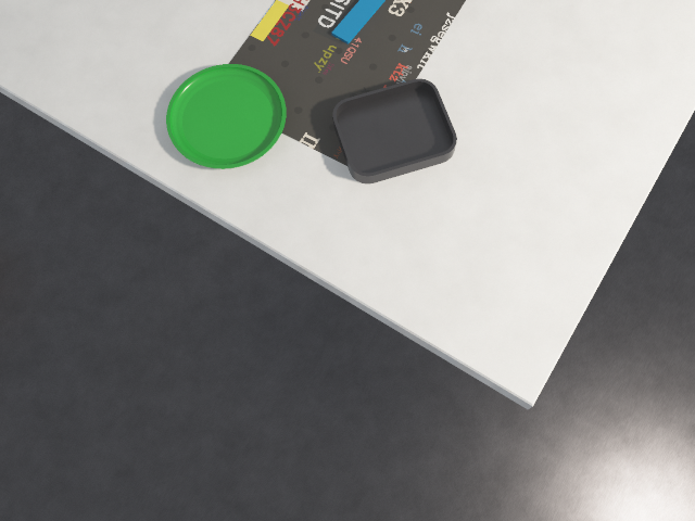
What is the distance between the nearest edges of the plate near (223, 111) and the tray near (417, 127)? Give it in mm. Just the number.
60
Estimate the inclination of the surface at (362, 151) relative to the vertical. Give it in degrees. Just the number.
90
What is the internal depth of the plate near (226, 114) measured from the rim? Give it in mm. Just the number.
9
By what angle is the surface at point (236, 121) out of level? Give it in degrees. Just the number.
0
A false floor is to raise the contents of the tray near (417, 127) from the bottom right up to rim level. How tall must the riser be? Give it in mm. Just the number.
17
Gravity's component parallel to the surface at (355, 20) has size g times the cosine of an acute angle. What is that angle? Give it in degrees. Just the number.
90
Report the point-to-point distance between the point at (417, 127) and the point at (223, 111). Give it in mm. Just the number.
251
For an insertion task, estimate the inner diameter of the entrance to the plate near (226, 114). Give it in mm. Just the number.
143
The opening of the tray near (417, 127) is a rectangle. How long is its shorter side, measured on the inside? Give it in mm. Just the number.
105
